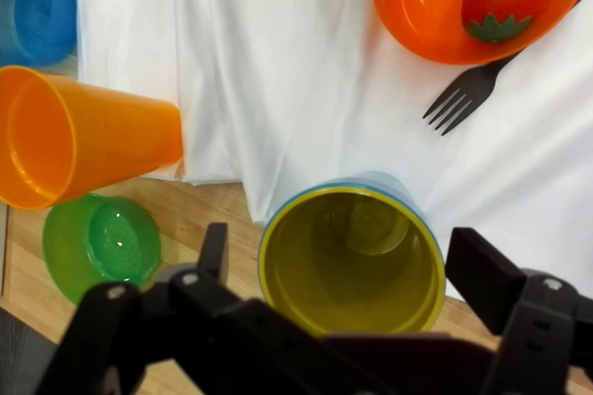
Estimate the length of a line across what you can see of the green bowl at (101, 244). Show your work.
Physical size ≈ 11.5 cm
Edge pixels: (45, 260), (156, 227)
Size in the image = √((156 − 45)² + (260 − 227)²) = 116 px
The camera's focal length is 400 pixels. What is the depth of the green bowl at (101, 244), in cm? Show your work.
Distance from the camera = focal length × physical size / size in the image = 400 × 11.5 / 116 = 39.7 cm
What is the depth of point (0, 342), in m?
2.03
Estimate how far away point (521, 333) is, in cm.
8.7
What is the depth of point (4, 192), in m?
0.27
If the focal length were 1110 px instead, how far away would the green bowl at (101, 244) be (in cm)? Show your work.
Distance from the camera = focal length × physical size / size in the image = 1110 × 11.5 / 116 = 110.0 cm
